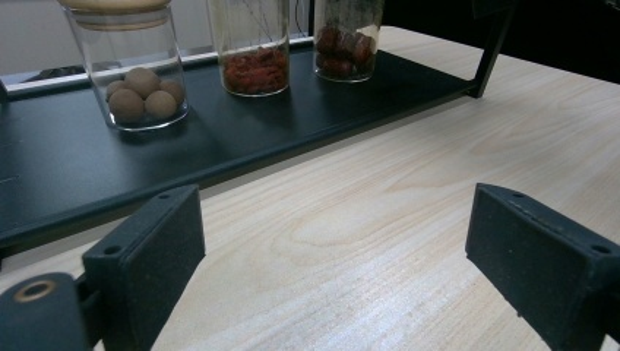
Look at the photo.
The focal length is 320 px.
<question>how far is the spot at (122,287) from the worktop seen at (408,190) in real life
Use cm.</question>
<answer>17.1 centimeters</answer>
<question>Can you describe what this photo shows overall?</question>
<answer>Three clear containers stand on a low black shelf or rack, holding brown round items, dark red shredded-looking pieces and dark reddish lumps. The rack sits on a pale wood-grain surface, and two dark gripper fingers reach in from the left and right sides of the view.</answer>
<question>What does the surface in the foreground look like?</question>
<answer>Pale wood grain</answer>
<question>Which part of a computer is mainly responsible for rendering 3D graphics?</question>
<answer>The graphics processor (GPU)</answer>
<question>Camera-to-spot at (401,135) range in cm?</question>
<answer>25.6 centimeters</answer>
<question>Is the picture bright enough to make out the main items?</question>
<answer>Yes, it is lit well enough to see the main items, though the image is a little soft and grainy.</answer>
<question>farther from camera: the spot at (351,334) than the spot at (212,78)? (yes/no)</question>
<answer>no</answer>
